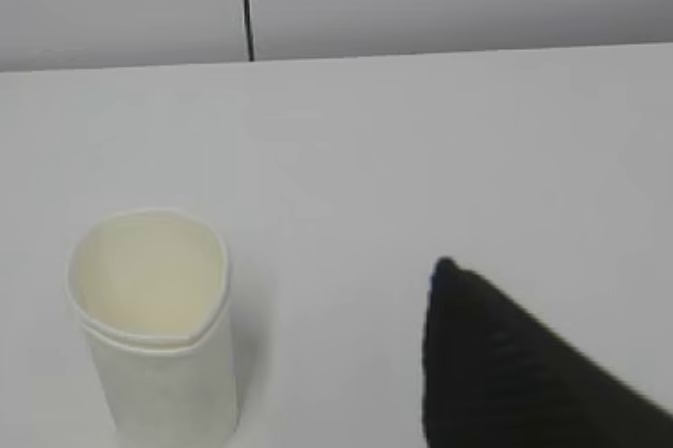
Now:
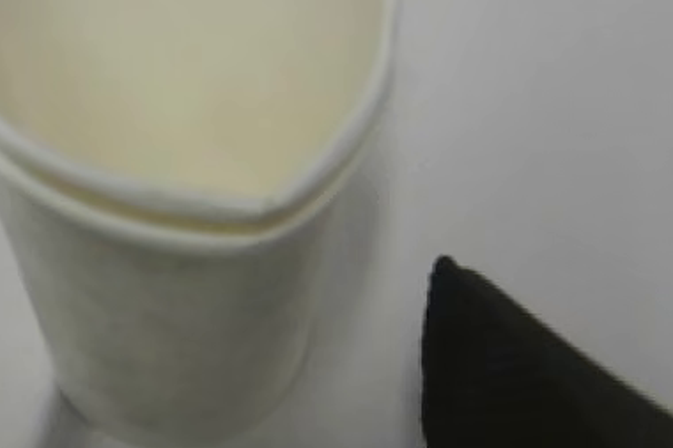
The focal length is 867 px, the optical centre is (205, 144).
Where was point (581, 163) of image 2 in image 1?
[360, 308]
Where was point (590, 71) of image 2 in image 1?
[365, 260]
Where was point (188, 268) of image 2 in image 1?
[168, 363]
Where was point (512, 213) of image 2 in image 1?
[327, 337]
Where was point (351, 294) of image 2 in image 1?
[253, 388]
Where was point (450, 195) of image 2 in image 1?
[297, 334]
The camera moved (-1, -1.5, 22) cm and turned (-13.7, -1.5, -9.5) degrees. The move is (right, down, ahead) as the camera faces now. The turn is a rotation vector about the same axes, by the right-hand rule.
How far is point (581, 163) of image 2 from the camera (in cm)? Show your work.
Same point in image 1: (360, 308)
Lens distortion: small
With the camera's turn undone = (360, 308) rotated by (13.7, 1.5, 9.5) degrees = (368, 125)
Shift in x = 368 - 581 = -213 px
Pixels from centre = 368 - 205 = 163 px
Depth = (focal length * move right - pixels from centre * move ahead) / shift = (867 * (-1) - 163 * 22) / (-213) = (-867 - 3586) / (-213) = -4453 / (-213) = 20.9 cm
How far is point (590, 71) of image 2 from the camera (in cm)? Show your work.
Same point in image 1: (365, 260)
Lens distortion: small
With the camera's turn undone = (365, 260) rotated by (13.7, 1.5, 9.5) degrees = (383, 79)
Shift in x = 383 - 590 = -207 px
Pixels from centre = 383 - 205 = 178 px
Depth = (focal length * move right - pixels from centre * move ahead) / shift = (867 * (-1) - 178 * 22) / (-207) = (-867 - 3916) / (-207) = -4783 / (-207) = 23.1 cm
